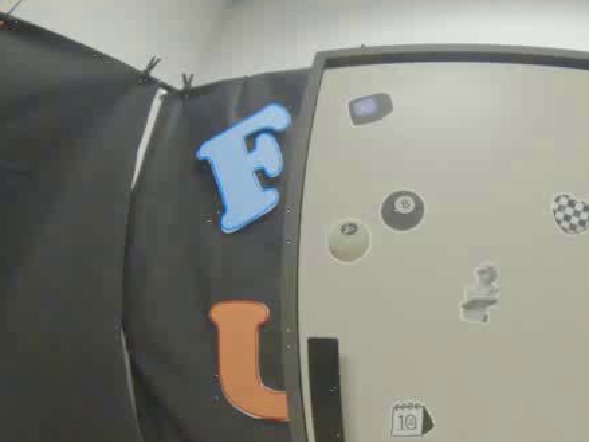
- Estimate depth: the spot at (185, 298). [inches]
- 47.8 in.
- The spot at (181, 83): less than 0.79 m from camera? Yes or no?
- No.
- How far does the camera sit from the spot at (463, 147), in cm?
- 41.5 cm.
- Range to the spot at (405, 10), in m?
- 1.527 m.
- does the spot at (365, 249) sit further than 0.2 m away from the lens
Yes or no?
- Yes.
